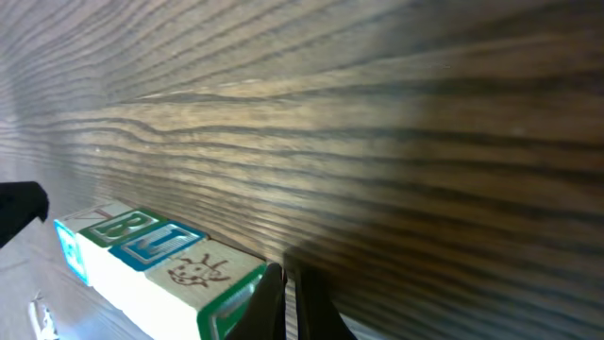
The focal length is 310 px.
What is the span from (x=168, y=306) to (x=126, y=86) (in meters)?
0.10

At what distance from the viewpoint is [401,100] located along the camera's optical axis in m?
0.07

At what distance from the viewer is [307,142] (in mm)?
83

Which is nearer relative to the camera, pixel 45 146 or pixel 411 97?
pixel 411 97

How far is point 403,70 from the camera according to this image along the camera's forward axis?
0.207ft

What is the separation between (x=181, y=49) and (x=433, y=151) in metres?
0.09

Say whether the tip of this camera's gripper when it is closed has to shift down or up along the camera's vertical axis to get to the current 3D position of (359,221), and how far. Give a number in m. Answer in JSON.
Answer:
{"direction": "up", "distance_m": 0.021}

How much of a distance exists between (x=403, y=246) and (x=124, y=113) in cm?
13.5

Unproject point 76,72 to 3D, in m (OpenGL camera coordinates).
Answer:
(-0.120, 0.052, -0.163)

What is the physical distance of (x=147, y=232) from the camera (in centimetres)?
13.3

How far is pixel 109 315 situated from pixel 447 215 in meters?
0.29

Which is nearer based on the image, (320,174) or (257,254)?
(320,174)

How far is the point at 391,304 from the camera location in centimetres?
8.0

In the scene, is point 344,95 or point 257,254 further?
point 257,254

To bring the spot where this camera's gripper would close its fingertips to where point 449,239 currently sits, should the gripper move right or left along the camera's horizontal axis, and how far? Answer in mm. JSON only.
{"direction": "right", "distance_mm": 33}

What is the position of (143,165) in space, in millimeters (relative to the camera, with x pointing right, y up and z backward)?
(-74, 1, -145)

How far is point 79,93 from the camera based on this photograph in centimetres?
16.9

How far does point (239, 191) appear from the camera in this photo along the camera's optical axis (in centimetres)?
10.6

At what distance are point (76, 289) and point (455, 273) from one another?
37.1cm

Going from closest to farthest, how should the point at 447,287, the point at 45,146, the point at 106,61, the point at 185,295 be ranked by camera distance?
the point at 447,287 < the point at 185,295 < the point at 106,61 < the point at 45,146

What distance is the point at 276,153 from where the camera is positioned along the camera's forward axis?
0.09 metres

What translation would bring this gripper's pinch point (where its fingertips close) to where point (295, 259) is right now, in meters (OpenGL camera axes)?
(-0.001, 0.006, -0.003)

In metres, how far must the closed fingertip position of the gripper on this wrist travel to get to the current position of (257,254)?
0.02

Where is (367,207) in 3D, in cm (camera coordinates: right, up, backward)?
(1.7, -1.0, -7.7)

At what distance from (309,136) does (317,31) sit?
2.6cm

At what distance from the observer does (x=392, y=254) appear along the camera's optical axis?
76mm

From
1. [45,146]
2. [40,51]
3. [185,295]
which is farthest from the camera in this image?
[45,146]
